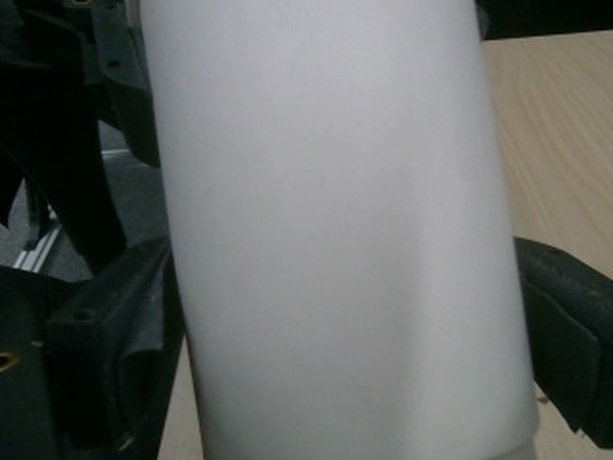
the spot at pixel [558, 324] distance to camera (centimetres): 7
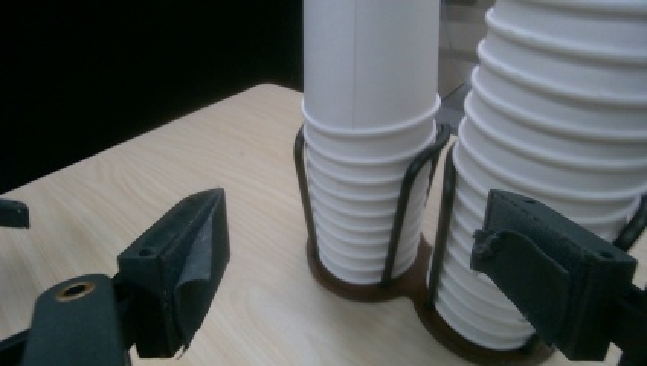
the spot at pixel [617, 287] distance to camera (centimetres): 6
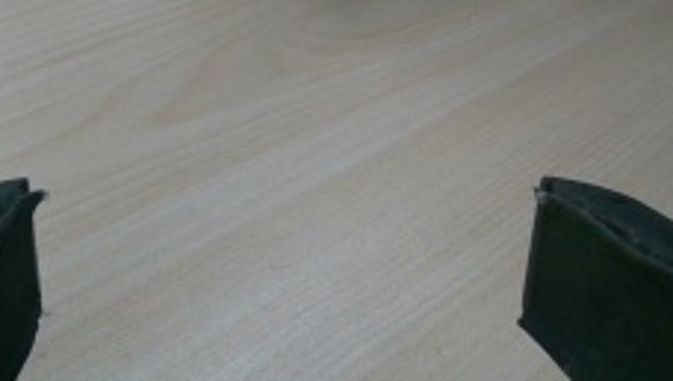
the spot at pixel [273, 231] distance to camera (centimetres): 18
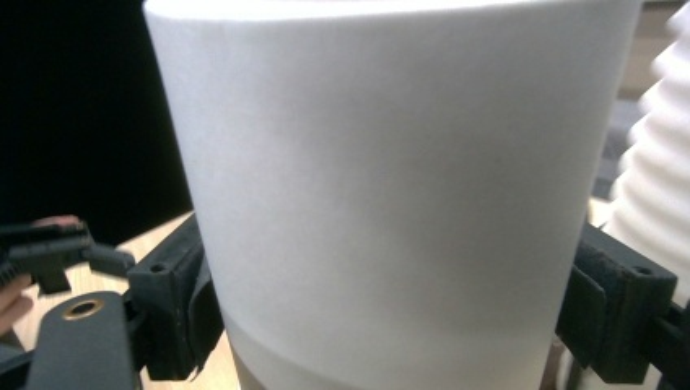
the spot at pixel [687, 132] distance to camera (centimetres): 12
